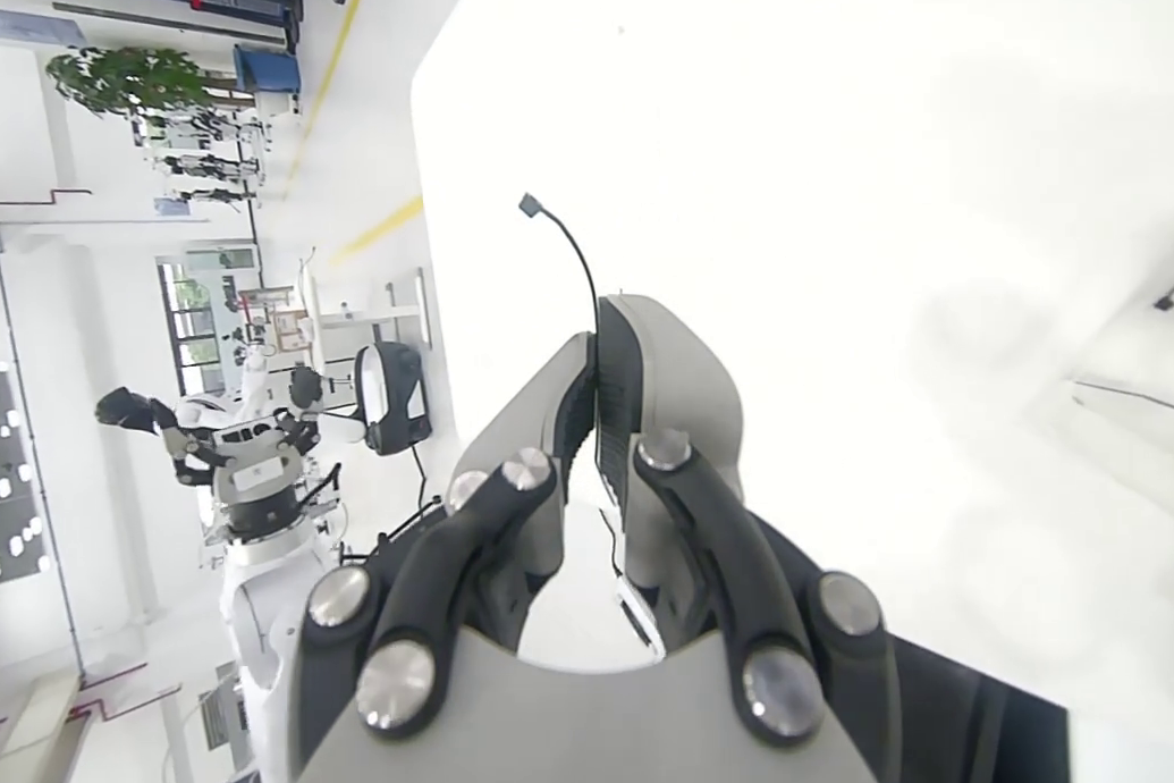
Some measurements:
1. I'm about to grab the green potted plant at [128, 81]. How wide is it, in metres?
0.57
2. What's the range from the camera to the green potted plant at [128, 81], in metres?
4.59
